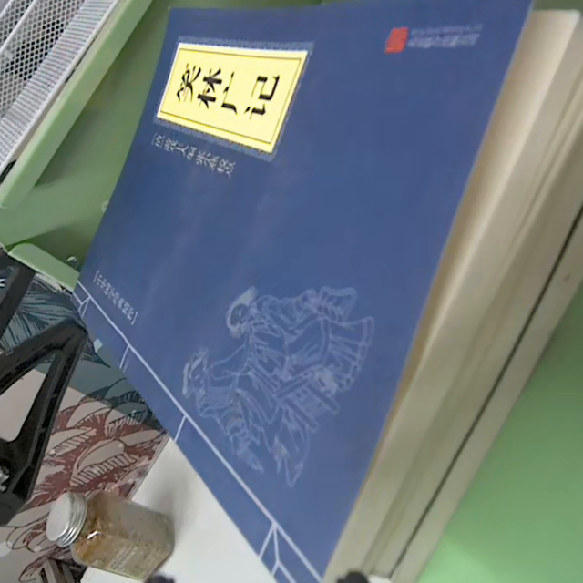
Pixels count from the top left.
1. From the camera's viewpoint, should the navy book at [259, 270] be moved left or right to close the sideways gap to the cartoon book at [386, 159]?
right
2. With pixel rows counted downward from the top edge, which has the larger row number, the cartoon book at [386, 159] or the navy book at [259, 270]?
the navy book
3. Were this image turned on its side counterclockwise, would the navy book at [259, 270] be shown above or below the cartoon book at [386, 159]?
below
